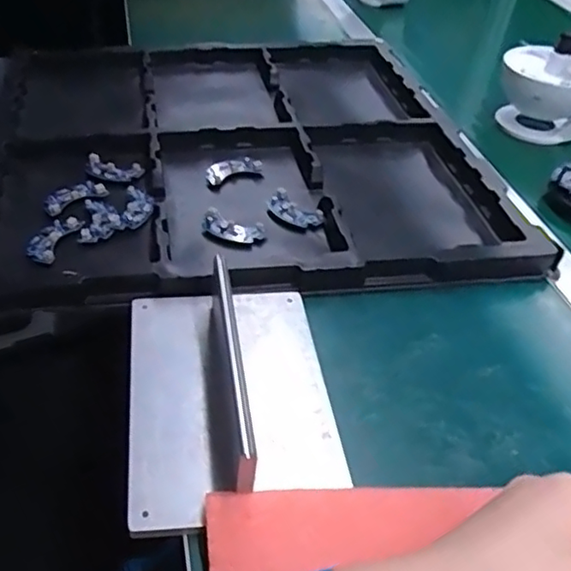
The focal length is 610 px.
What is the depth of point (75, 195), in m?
0.60
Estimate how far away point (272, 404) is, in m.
0.39
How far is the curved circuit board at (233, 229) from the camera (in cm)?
58.1
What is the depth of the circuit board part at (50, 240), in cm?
56.3
